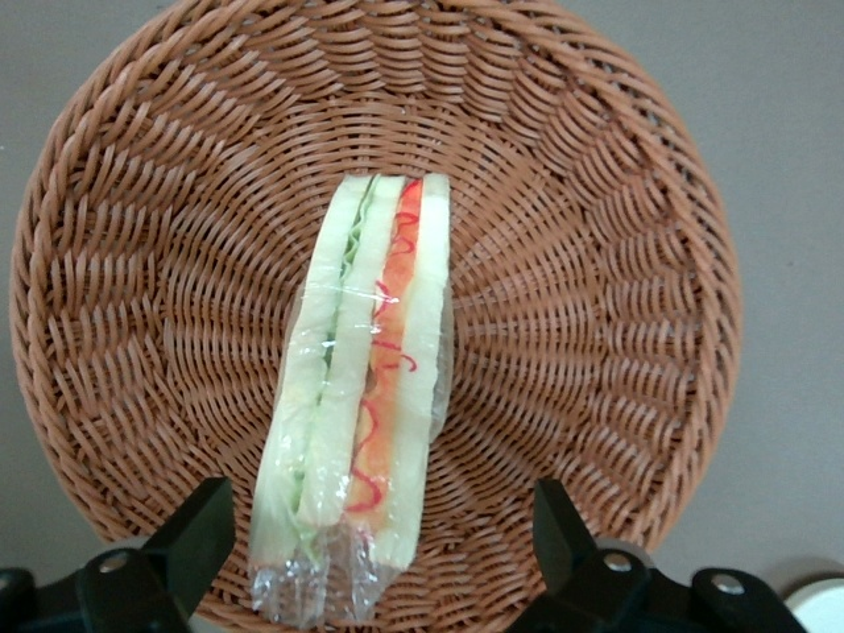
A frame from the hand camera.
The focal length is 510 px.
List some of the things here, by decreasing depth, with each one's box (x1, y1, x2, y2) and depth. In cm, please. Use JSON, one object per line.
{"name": "brown wicker basket", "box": [11, 0, 740, 632], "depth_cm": 23.8}
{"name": "wrapped sandwich", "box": [251, 174, 451, 628], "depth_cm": 15.7}

